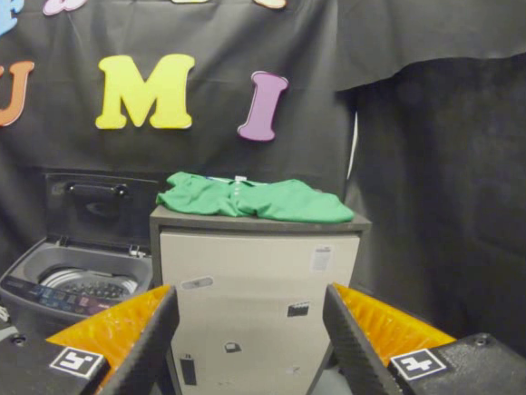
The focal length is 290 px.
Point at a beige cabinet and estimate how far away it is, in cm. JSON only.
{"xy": [254, 317], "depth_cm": 52.7}
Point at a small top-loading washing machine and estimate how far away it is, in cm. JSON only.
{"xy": [77, 287], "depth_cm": 64.6}
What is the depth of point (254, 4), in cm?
94.1
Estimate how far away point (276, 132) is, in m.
1.09
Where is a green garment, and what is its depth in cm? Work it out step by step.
Position in the image: (257, 198)
Opposite edges: (162, 192), (343, 203)
Size in the image = √((343 − 162)² + (203 − 192)²) = 181 px
True size ≈ 34.2 cm
Depth = focal length × true size / size in the image = 290 × 34.2 / 181 = 54.8 cm
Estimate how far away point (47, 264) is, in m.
0.64
